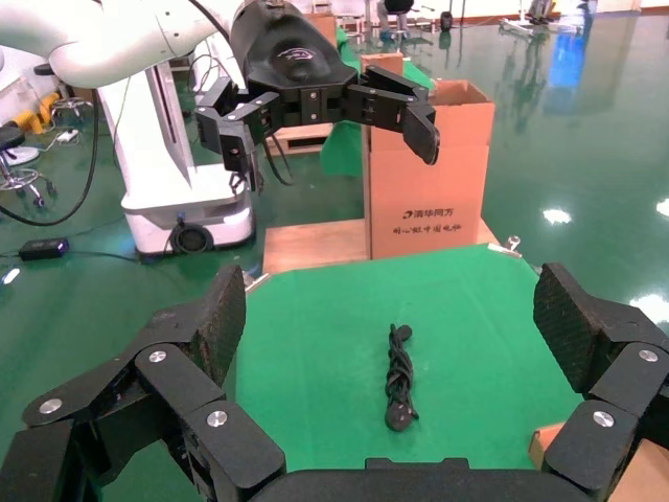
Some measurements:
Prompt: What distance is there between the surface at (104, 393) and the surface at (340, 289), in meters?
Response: 0.745 m.

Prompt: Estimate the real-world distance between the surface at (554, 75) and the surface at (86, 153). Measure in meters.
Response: 2.034 m.

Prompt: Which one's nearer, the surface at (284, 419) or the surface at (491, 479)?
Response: The surface at (491, 479).

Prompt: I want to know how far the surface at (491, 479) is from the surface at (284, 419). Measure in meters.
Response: 0.595 m.

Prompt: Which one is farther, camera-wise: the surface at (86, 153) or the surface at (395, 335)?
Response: The surface at (86, 153).

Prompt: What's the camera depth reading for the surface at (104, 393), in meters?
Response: 0.094 m.

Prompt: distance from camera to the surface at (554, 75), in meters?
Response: 1.977 m.

